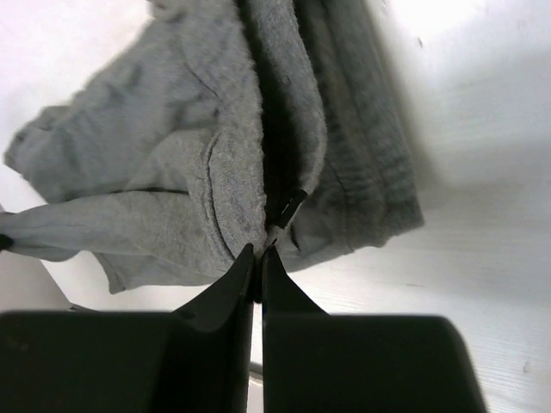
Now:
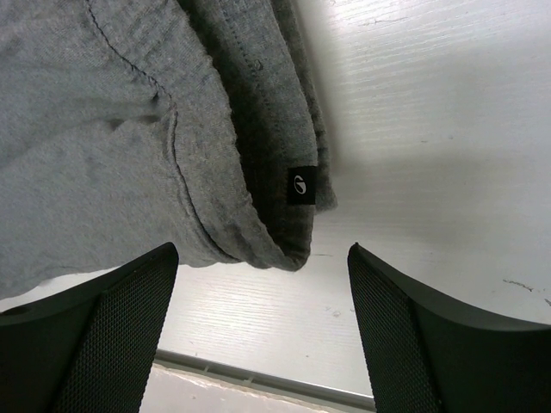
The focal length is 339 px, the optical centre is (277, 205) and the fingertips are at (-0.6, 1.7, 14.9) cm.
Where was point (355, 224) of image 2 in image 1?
[449, 253]
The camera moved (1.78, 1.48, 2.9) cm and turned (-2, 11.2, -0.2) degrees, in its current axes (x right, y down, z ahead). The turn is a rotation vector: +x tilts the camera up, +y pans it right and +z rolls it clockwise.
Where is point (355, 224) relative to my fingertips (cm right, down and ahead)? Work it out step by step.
Same point in image 1: (449, 253)
Lens distortion: too large to triangulate
Estimated depth ≈ 19.8 cm
Right of the camera = (x − centre x) × depth ÷ focal length = (355 − 277) × 19.8 ÷ 339 = 4.6 cm
Down from the camera = (y − centre y) × depth ÷ focal length = (224 − 205) × 19.8 ÷ 339 = 1.1 cm
From the fingertips = (right, down, depth) − fingertips = (4.6, 1.1, 19.8) − (-0.6, 1.7, 14.9) = (5.2, -0.6, 4.9) cm
Would the fingertips close on that exact spot? no
